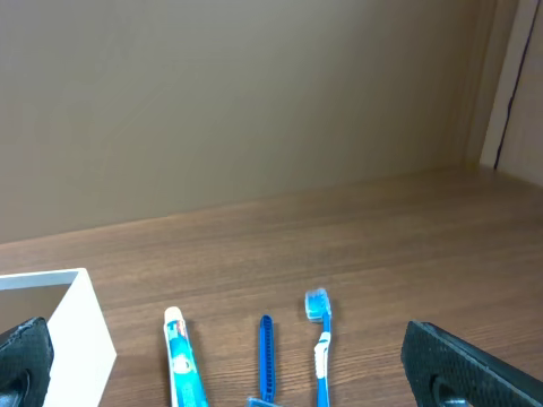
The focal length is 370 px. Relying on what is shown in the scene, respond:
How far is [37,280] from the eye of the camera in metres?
0.296

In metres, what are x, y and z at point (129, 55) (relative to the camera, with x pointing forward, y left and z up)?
(0.497, 0.200, 0.208)

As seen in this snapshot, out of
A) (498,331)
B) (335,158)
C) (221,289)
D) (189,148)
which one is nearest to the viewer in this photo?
(498,331)

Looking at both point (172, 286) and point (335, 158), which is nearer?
point (172, 286)

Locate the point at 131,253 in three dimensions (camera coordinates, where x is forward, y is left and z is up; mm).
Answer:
(507, 200, -72)

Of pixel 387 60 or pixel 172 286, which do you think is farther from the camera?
pixel 387 60

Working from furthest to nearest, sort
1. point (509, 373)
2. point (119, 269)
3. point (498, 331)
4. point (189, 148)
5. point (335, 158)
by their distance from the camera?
point (335, 158), point (189, 148), point (119, 269), point (498, 331), point (509, 373)

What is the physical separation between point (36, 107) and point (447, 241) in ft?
1.926

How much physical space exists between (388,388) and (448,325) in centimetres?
9.8

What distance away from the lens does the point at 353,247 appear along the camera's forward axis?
48.7 centimetres

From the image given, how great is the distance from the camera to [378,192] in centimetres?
63.8

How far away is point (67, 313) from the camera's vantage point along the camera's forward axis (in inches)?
10.03

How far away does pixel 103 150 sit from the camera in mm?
542

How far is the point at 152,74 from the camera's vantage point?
0.516m

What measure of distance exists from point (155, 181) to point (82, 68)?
0.646 feet

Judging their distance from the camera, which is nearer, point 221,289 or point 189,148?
point 221,289

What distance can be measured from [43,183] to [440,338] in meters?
0.602

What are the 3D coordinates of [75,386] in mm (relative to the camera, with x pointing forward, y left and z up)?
(255, 144, -134)

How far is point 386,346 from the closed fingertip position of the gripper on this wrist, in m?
0.281

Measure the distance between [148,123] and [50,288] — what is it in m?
0.314

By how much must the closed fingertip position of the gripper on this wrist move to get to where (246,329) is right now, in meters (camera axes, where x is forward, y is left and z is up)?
(0.267, 0.016, -0.090)

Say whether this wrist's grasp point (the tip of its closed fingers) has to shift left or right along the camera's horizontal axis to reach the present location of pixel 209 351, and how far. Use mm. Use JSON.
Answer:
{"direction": "left", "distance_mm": 49}

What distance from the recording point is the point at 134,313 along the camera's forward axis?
39.1 cm

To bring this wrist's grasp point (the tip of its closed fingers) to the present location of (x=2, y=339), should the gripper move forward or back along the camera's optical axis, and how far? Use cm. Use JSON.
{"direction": "back", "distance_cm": 2.3}

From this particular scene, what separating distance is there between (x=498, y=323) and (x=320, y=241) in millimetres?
216

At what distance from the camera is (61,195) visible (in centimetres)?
55.3

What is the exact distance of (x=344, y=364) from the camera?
1.047ft
